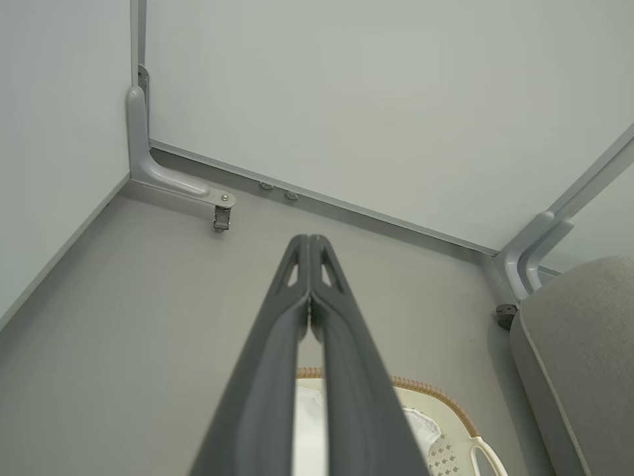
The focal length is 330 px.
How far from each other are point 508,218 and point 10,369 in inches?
39.47

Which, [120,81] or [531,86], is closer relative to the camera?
[120,81]

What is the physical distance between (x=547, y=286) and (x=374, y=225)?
0.412 metres

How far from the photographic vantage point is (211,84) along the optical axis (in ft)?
1.997

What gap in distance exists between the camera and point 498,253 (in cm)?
89.0

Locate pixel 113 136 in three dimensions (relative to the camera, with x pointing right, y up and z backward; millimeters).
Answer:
(-331, 166, -498)

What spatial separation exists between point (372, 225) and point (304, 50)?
1.588ft

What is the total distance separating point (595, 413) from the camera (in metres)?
0.488

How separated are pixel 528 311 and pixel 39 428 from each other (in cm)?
82.5

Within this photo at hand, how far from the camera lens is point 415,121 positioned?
0.650 metres

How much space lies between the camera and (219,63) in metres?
0.583

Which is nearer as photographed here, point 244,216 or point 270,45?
point 270,45

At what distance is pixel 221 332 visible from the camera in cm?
54.7

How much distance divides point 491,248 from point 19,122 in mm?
976

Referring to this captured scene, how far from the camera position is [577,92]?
60.0 cm

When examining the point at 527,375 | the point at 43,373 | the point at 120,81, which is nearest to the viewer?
the point at 43,373

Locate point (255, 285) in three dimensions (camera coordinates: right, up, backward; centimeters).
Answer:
(-12.0, -9.3, -63.5)

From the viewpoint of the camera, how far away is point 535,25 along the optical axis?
52.9 cm

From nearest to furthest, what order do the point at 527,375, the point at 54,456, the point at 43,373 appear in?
the point at 54,456
the point at 43,373
the point at 527,375

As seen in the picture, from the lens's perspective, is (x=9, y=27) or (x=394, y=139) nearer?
(x=9, y=27)

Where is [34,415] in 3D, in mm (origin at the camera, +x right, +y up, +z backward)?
(-360, -228, -381)

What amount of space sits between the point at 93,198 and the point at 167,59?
0.297 metres

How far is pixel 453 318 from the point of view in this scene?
76.1 cm
